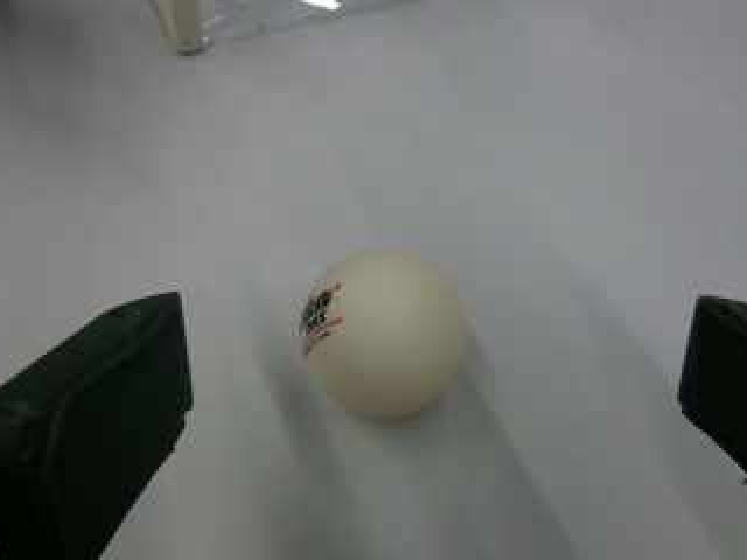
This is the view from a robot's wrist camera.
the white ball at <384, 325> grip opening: 37 millimeters
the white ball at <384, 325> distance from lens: 104 millimeters
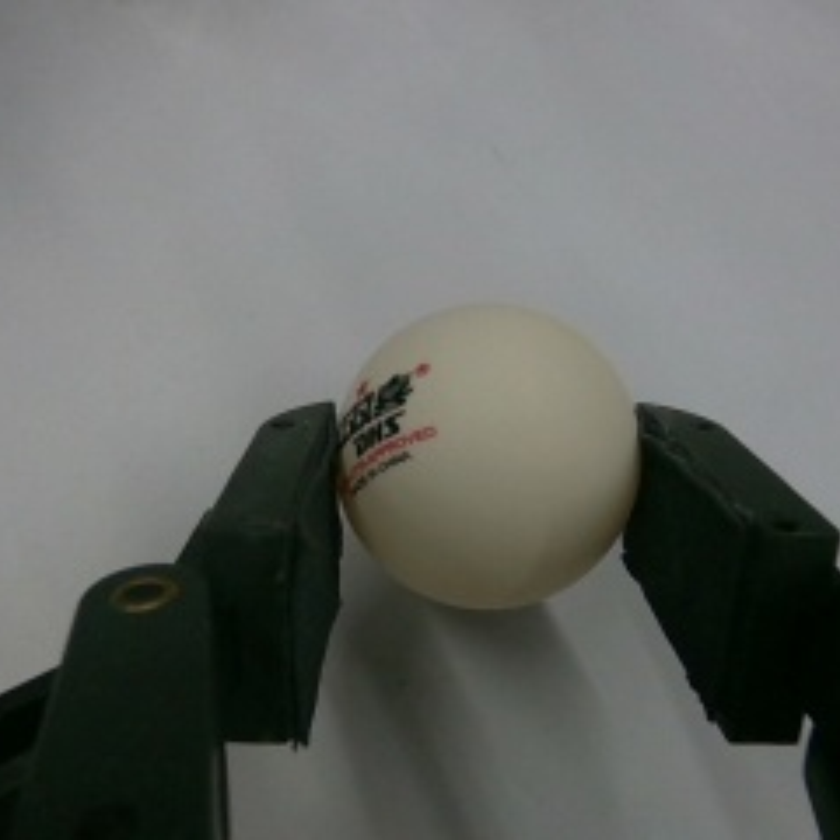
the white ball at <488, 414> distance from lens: 71 millimeters
